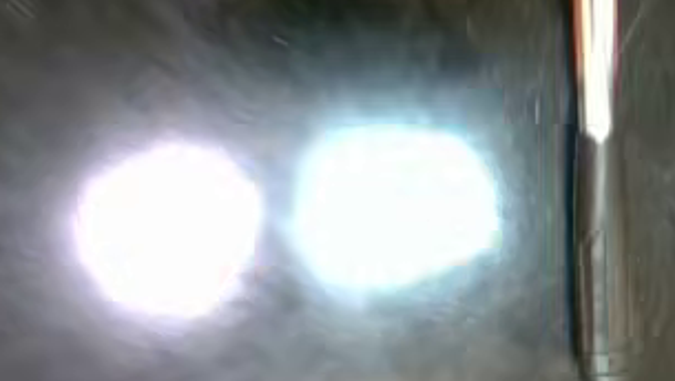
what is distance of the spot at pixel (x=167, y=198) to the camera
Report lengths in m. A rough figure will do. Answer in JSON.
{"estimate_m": 0.22}
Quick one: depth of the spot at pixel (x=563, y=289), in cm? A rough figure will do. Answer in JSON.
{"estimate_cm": 23}
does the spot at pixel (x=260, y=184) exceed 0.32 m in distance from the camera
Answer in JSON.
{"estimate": false}
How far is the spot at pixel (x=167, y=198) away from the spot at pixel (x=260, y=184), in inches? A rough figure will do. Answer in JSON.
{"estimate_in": 1}
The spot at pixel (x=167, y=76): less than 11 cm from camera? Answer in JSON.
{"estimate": false}
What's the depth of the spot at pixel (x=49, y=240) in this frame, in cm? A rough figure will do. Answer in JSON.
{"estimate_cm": 23}
